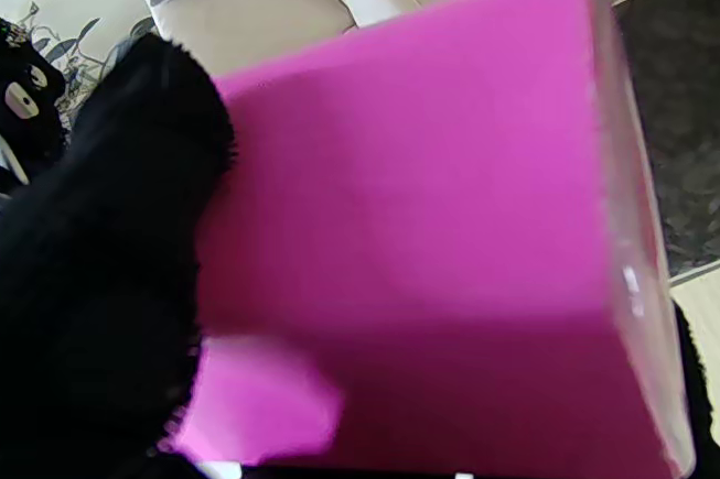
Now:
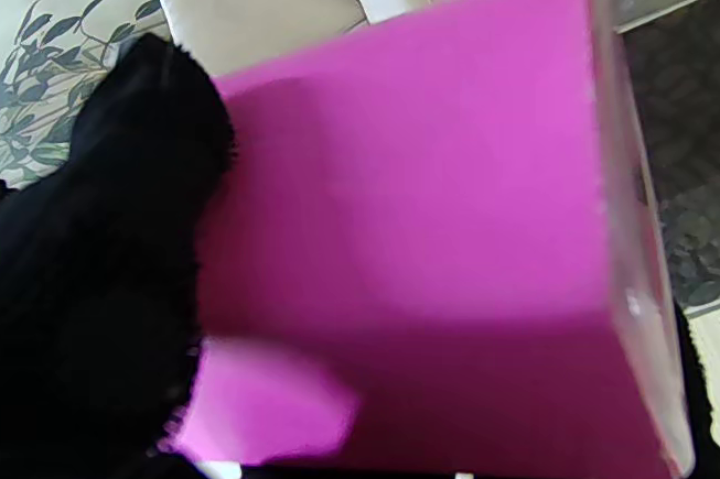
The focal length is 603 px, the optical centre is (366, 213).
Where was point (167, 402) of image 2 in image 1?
on the gripper
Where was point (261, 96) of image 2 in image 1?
on the gripper
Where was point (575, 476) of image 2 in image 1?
on the gripper
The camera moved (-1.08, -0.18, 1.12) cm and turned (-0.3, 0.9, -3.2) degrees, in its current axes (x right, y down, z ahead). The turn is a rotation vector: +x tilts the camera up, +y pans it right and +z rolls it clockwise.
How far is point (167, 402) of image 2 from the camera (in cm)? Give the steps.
Same point in image 1: it moves with the camera, so can't triangulate
Depth by eye ≈ 6.6 cm
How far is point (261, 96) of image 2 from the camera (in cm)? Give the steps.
Same point in image 1: it moves with the camera, so can't triangulate
Depth by eye ≈ 10.4 cm
